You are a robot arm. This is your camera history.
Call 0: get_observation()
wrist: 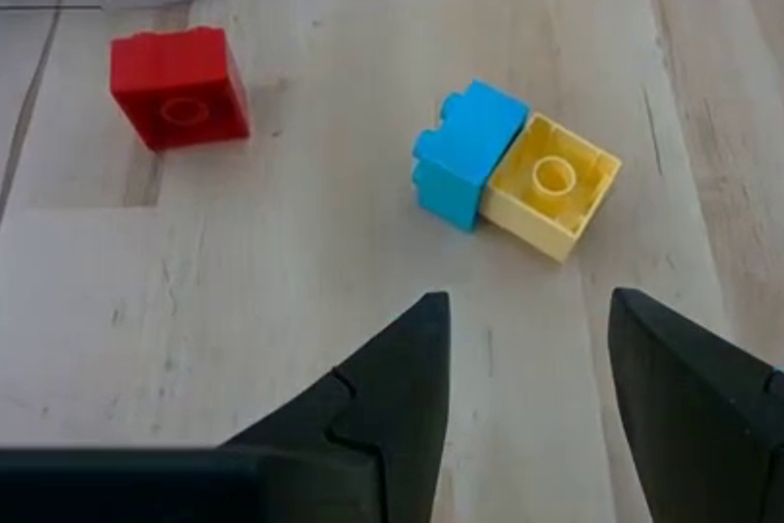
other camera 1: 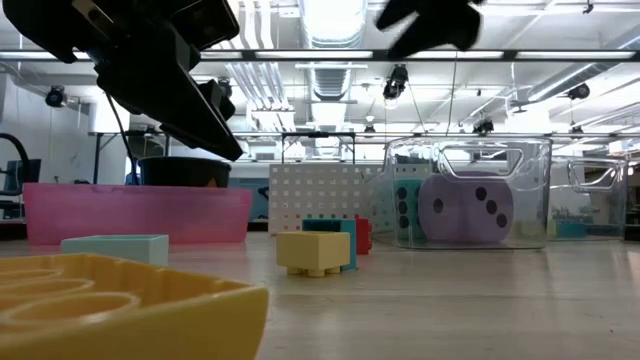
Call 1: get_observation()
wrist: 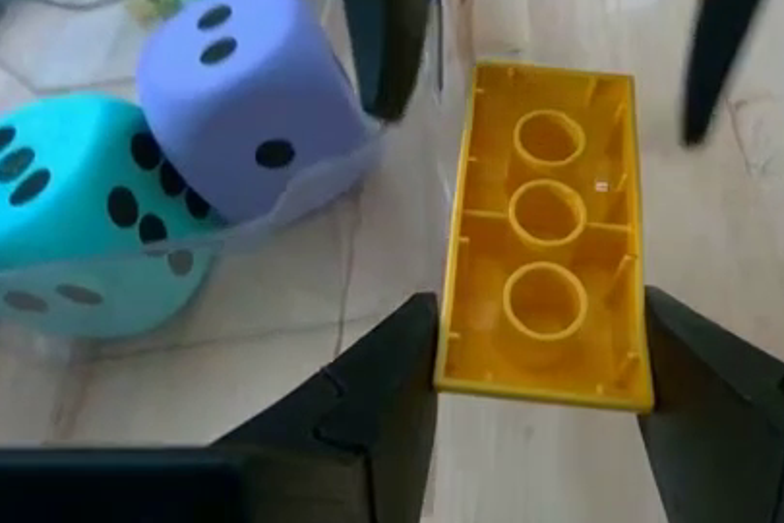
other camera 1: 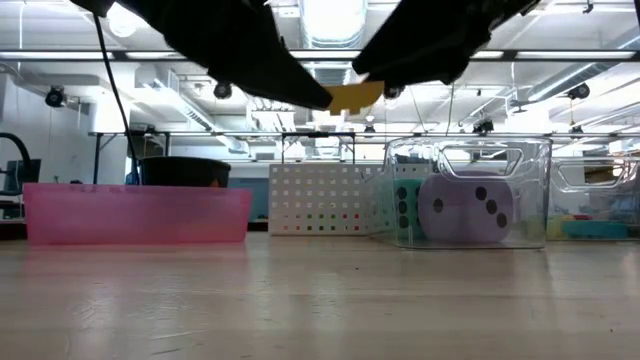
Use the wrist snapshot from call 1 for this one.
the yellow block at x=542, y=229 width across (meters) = 0.031
